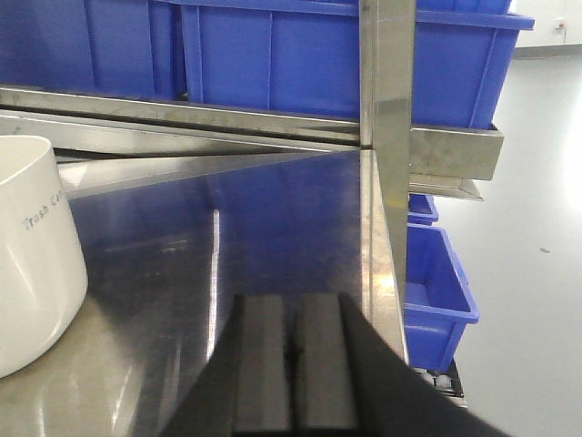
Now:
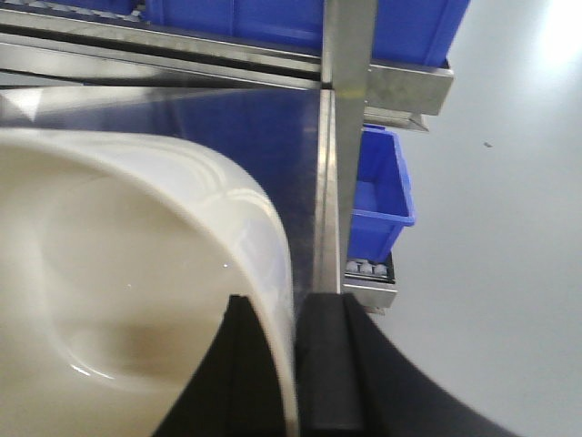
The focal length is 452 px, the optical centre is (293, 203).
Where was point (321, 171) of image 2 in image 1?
[366, 215]
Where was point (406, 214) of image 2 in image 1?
[467, 309]
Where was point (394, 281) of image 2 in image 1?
[462, 395]
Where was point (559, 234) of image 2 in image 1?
out of view
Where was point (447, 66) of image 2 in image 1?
[495, 129]
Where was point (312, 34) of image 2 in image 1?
[349, 106]
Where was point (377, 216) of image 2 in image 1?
[434, 311]
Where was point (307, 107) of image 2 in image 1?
[348, 163]
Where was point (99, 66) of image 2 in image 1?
[140, 140]
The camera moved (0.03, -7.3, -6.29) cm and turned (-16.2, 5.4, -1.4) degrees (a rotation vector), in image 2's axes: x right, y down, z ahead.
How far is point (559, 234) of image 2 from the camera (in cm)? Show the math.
In image 1: out of view, so can't triangulate
Depth ≈ 136.9 cm
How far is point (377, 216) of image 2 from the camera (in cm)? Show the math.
In image 1: (434, 311)
Lens distortion: small
Corrected for the turn = (434, 311) rotated by (16.2, -5.4, 1.4) degrees = (384, 183)
Shift in y = 183 - 216 = -33 px
Pixels from centre = 183 - 203 = -20 px
Depth = (focal length * move down - pixels from centre * move ahead) / shift = (452 * (-7.3) - (-20) * (-6.29)) / (-33) = (-3299.6 - 125.8) / (-33) = -3425.4 / (-33) = 103.8 cm
